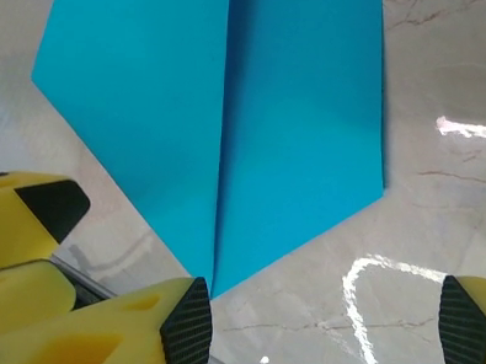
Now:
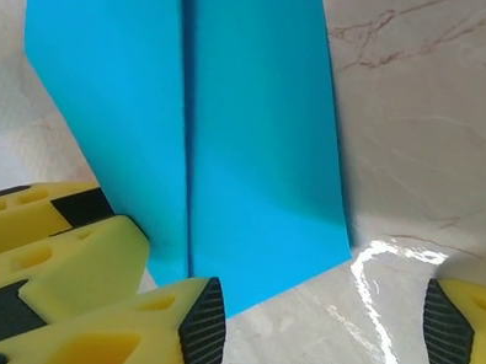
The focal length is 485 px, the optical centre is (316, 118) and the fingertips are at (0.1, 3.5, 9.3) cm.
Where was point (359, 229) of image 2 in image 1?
[392, 170]
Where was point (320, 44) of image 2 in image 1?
[375, 6]
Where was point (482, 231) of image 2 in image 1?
out of view
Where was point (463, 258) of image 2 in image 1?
[481, 188]
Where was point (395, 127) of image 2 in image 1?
[432, 74]
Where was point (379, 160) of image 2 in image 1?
[415, 105]
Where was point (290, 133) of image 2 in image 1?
[340, 85]
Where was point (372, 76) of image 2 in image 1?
[416, 32]
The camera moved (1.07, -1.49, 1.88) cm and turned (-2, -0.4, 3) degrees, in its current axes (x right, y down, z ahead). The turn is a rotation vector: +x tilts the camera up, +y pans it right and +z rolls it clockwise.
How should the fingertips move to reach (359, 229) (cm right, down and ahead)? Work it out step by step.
Same point in image 1: (392, 170)
Lens distortion: small
With the camera's turn undone = (392, 170) rotated by (2, 0.4, -3) degrees = (397, 149)
Parallax in y = 149 − 229 = -80 px
Pixels from centre = 149 − 118 = 31 px
Depth = (focal length × move down − pixels from centre × move ahead) / parallax = (485 × (-1.49) − 31 × 1.88) / (-80) = (-722.65 − 58.28) / (-80) = -780.93 / (-80) = 9.8 cm
Right of the camera = (x − centre x) × depth / focal length = (359 − 316) × 9.8 / 485 = 0.9 cm
Down from the camera = (y − centre y) × depth / focal length = (229 − 118) × 9.8 / 485 = 2.2 cm
From the fingertips = (right, down, depth) − fingertips = (0.9, 2.2, 9.8) − (0.1, 3.5, 9.3) = (0.8, -1.3, 0.5) cm
If I closed now, would that point be between the fingertips? maybe
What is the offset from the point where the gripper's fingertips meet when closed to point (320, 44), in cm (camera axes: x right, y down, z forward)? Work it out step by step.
Same point in image 1: (375, 6)
Lens distortion: small
With the camera's turn undone = (375, 6) rotated by (2, 0.4, -3) degrees = (373, -15)
Parallax in y = -15 − 44 = -59 px
Pixels from centre = -15 − 118 = -133 px
Depth = (focal length × move down − pixels from centre × move ahead) / parallax = (485 × (-1.49) − (-133) × 1.88) / (-59) = (-722.65 − (-250.04)) / (-59) = -472.61 / (-59) = 8.0 cm
Right of the camera = (x − centre x) × depth / focal length = (320 − 316) × 8.0 / 485 = 0.1 cm
Down from the camera = (y − centre y) × depth / focal length = (44 − 118) × 8.0 / 485 = -1.2 cm
From the fingertips = (right, down, depth) − fingertips = (0.1, -1.2, 8.0) − (0.1, 3.5, 9.3) = (0.0, -4.7, -1.3) cm
If I closed now, would that point be between the fingertips? no
